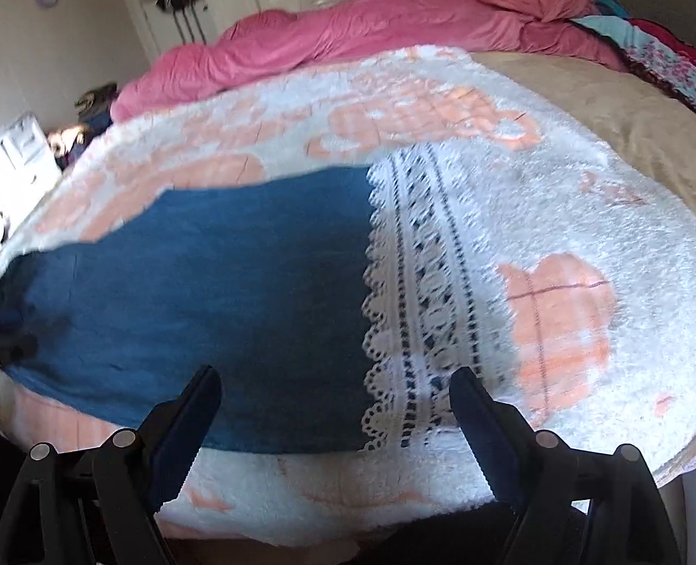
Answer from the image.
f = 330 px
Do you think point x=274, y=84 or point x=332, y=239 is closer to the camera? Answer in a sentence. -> Of the two, point x=274, y=84 and point x=332, y=239, the one nearest the camera is point x=332, y=239.
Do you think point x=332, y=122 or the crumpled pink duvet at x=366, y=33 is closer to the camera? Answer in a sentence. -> Of the two, point x=332, y=122 and the crumpled pink duvet at x=366, y=33, the one nearest the camera is point x=332, y=122.
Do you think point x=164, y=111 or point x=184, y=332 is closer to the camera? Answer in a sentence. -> Of the two, point x=164, y=111 and point x=184, y=332, the one nearest the camera is point x=184, y=332.
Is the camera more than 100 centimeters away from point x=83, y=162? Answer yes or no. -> no
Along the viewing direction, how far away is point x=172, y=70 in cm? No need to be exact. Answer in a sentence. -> Along the camera's viewing axis, point x=172, y=70 is 67 centimeters out.
